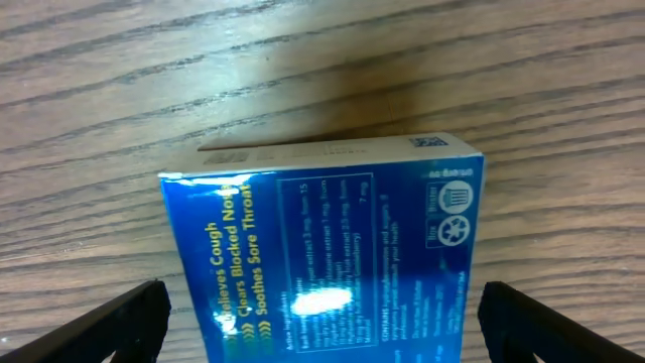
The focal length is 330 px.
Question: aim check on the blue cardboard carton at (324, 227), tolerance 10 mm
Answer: No

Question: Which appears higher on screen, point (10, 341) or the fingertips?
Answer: The fingertips

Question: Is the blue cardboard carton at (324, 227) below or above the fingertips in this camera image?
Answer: Above

